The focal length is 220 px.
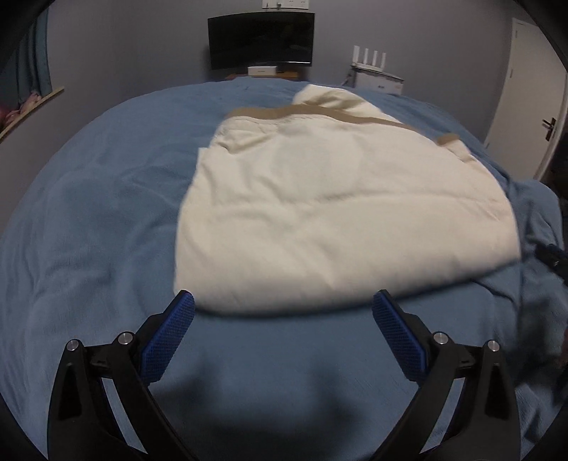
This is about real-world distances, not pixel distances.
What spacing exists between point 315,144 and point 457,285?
0.258m

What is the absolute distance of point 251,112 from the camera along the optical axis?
308 millimetres

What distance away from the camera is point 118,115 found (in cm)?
54.4

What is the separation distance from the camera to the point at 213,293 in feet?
0.576

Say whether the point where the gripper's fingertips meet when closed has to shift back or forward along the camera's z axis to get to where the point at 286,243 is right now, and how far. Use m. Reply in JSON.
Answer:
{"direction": "forward", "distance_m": 0.062}

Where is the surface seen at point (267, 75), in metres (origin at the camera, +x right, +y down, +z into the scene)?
(-0.112, -1.026, 1.148)

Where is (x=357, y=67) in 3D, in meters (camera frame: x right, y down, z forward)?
(0.530, -1.210, 1.186)

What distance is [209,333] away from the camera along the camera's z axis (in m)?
0.179

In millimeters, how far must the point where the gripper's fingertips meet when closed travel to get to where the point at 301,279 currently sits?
52

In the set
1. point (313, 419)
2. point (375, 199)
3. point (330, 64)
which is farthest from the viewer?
point (330, 64)

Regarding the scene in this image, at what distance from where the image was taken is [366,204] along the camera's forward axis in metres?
0.197

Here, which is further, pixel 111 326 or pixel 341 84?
pixel 341 84

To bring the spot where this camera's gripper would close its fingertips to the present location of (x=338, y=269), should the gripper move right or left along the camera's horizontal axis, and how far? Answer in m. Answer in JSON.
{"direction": "right", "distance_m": 0.046}

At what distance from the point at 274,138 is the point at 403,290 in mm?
247

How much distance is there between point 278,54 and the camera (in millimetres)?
1141

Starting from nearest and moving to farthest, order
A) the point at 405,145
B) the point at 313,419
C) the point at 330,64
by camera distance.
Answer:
the point at 313,419, the point at 405,145, the point at 330,64

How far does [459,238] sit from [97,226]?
1.508 ft

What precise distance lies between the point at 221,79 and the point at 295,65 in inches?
22.14

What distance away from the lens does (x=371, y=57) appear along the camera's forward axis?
3.741 feet

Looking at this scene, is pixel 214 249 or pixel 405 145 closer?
pixel 214 249

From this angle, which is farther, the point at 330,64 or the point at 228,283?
the point at 330,64

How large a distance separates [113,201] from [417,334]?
370mm

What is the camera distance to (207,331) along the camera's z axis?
0.592ft

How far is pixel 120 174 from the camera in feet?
0.985

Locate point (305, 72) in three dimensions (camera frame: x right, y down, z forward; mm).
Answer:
(160, -1202, 1303)

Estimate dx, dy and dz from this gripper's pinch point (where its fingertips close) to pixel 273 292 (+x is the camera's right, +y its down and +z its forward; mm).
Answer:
(-9, 15, 50)

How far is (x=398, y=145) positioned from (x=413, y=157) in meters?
0.026
